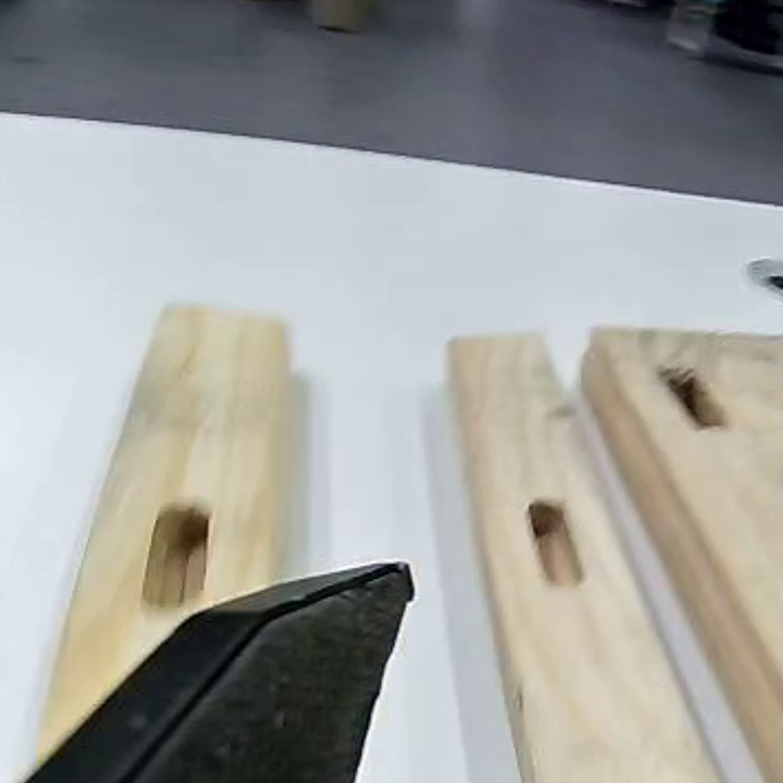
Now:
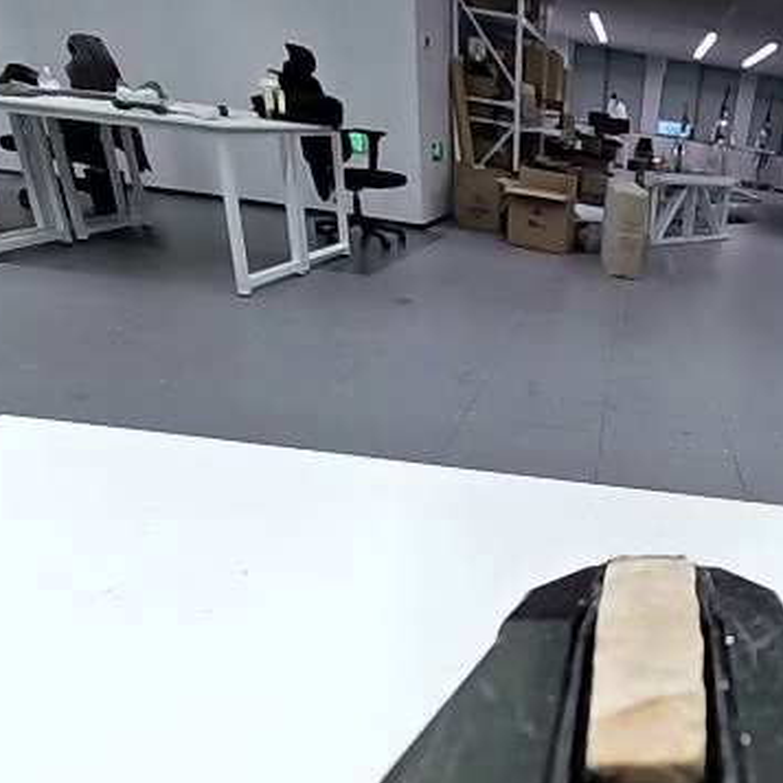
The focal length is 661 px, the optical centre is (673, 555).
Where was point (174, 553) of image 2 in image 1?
out of view
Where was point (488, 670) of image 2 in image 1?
on the gripper
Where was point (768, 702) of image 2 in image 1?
on the gripper
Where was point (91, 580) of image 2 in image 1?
out of view
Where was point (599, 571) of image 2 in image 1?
moved
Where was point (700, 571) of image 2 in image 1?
moved
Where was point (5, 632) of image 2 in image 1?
out of view
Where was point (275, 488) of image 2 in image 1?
out of view
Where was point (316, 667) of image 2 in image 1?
out of view
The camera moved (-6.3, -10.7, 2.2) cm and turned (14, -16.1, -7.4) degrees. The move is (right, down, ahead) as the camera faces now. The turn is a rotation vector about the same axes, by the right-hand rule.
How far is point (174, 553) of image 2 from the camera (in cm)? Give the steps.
In image 1: out of view, so can't triangulate
Estimated depth ≈ 33.5 cm
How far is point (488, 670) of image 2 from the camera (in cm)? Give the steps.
In image 1: it moves with the camera, so can't triangulate
Estimated depth ≈ 6.7 cm
